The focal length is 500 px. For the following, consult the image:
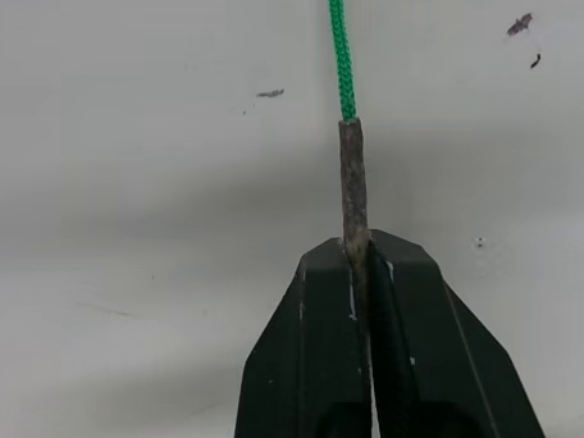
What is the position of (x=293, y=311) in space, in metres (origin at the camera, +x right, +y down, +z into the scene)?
(0.000, 0.013, 0.073)

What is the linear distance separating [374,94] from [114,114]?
58 millimetres

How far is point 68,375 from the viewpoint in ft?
0.352

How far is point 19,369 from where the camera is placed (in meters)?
0.107

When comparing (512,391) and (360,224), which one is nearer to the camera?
(512,391)

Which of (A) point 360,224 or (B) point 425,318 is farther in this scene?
(A) point 360,224

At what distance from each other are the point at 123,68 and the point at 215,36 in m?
0.022

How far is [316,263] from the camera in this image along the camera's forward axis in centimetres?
8.2

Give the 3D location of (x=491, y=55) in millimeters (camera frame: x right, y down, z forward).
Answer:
(47, -39, 116)

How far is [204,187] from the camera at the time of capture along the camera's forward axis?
0.363 feet

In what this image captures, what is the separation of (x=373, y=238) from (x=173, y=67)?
59 mm

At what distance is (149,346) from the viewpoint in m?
0.109

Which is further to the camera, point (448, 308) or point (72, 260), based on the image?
point (72, 260)

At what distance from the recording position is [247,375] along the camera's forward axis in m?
0.067

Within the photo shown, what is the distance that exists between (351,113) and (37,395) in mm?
91

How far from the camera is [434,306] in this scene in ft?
0.232

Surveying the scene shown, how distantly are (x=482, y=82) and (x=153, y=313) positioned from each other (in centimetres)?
9.1

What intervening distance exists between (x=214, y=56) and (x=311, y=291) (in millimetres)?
64

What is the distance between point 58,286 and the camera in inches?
4.27

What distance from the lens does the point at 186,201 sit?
0.110 metres

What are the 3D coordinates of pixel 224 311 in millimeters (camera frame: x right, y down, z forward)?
(-14, 20, 109)
